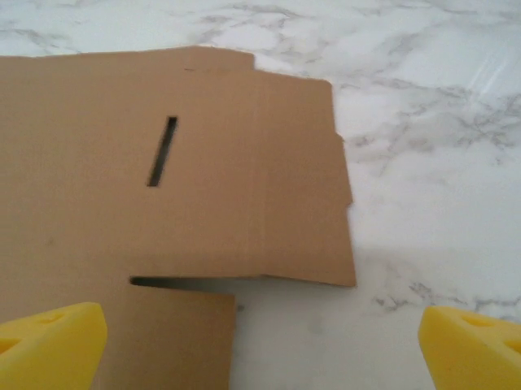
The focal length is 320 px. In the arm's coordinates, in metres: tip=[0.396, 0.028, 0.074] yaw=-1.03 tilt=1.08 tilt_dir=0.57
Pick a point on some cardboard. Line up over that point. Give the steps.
Cardboard: pixel (248, 198)
Spot straight below the gripper: (268, 360)
Offset right in the image ≈ -0.009 m
Offset up in the image ≈ 0.072 m
Image right, in the arm's axes = (cos(yaw), sin(yaw)) = (cos(-1.03), sin(-1.03)) = (0.515, -0.857)
Image up, in the arm's axes = (-sin(yaw), cos(yaw)) = (0.857, 0.515)
Move = offset right · image right + offset up · image up = -0.009 · (0.515, -0.857) + 0.072 · (0.857, 0.515) = (0.057, 0.045) m
Goal = tip + move = (0.396, 0.028) + (0.057, 0.045) = (0.453, 0.073) m
Distance to move = √(0.057² + 0.045²) = 0.073 m
Lined up before moving (within 0.02 m)? 0.073 ≥ 0.02, so no
